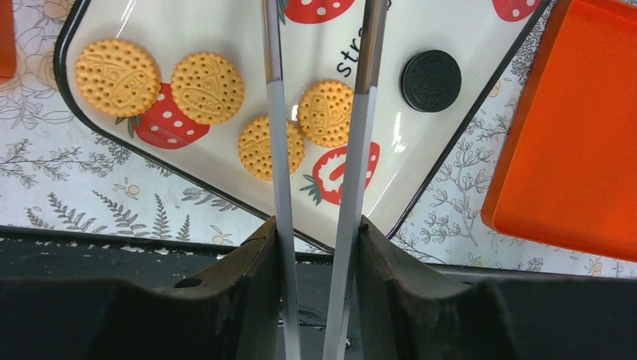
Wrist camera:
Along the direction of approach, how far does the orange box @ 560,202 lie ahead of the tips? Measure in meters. About 0.099 meters.
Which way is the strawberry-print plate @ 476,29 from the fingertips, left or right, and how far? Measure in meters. 0.121 meters to the right.
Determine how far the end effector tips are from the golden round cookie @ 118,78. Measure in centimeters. About 16.8 centimeters.
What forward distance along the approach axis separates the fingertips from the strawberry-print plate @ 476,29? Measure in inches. About 6.8 inches.
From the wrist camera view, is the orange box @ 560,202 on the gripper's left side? No.
